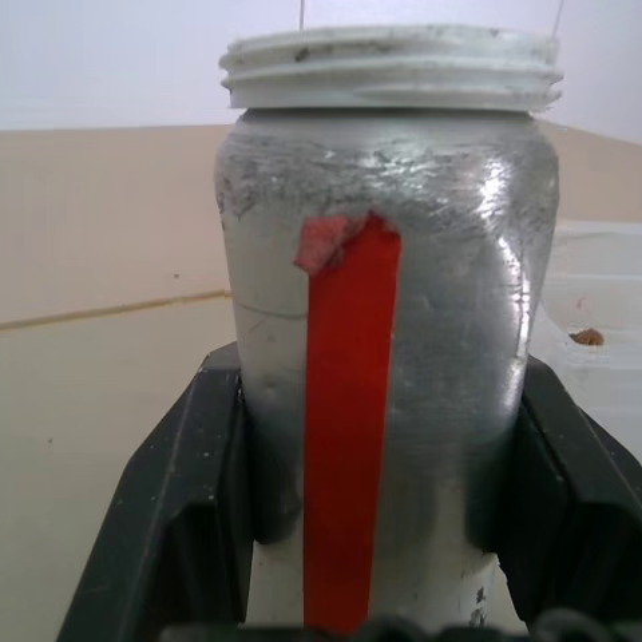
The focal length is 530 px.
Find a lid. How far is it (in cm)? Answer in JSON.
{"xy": [419, 66], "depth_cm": 5.6}
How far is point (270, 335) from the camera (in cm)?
6.4
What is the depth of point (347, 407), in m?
0.062
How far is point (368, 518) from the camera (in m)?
0.067
